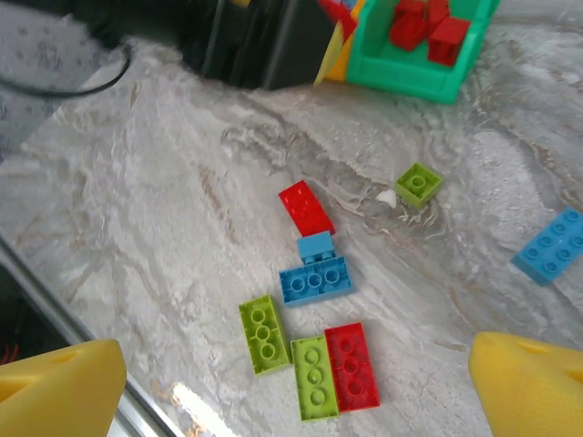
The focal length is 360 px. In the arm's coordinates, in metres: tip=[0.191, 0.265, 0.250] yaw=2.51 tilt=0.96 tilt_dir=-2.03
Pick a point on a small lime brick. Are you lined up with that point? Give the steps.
Small lime brick: at (417, 186)
Spot straight below the gripper: (363, 390)
Offset right in the picture ≈ 0.072 m
Offset up in the picture ≈ 0.179 m
Picture right, in the arm's axes = (cos(yaw), sin(yaw)) = (cos(2.51), sin(2.51)) = (-0.807, 0.590)
Picture up, in the arm's axes = (-sin(yaw), cos(yaw)) = (-0.590, -0.807)
Move = offset right * picture right + offset up * picture up = 0.072 * (-0.807, 0.590) + 0.179 * (-0.590, -0.807) = (-0.164, -0.102) m
New position = tip + move = (0.191, 0.265) + (-0.164, -0.102) = (0.027, 0.163) m
Distance to move = sqrt((-0.164)^2 + (-0.102)^2) = 0.193 m
Lined up (within 0.02 m)? 0.193 >= 0.02, so no
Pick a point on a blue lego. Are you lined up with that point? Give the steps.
Blue lego: at (557, 246)
Spot straight below the gripper: (363, 390)
Offset right in the picture ≈ 0.169 m
Offset up in the picture ≈ 0.101 m
Picture right, in the arm's axes = (cos(yaw), sin(yaw)) = (cos(2.51), sin(2.51)) = (-0.807, 0.590)
Picture up, in the arm's axes = (-sin(yaw), cos(yaw)) = (-0.590, -0.807)
Move = offset right * picture right + offset up * picture up = 0.169 * (-0.807, 0.590) + 0.101 * (-0.590, -0.807) = (-0.196, 0.018) m
New position = tip + move = (0.191, 0.265) + (-0.196, 0.018) = (-0.005, 0.283) m
Distance to move = sqrt((-0.196)^2 + 0.018^2) = 0.197 m
Lined up (within 0.02 m)? 0.197 >= 0.02, so no
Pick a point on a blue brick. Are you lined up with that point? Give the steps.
Blue brick: at (316, 281)
Spot straight below the gripper: (363, 390)
Offset right in the picture ≈ -0.033 m
Offset up in the picture ≈ 0.092 m
Picture right, in the arm's axes = (cos(yaw), sin(yaw)) = (cos(2.51), sin(2.51)) = (-0.807, 0.590)
Picture up, in the arm's axes = (-sin(yaw), cos(yaw)) = (-0.590, -0.807)
Move = offset right * picture right + offset up * picture up = -0.033 * (-0.807, 0.590) + 0.092 * (-0.590, -0.807) = (-0.028, -0.094) m
New position = tip + move = (0.191, 0.265) + (-0.028, -0.094) = (0.163, 0.171) m
Distance to move = sqrt((-0.028)^2 + (-0.094)^2) = 0.098 m
Lined up (within 0.02 m)? 0.098 >= 0.02, so no
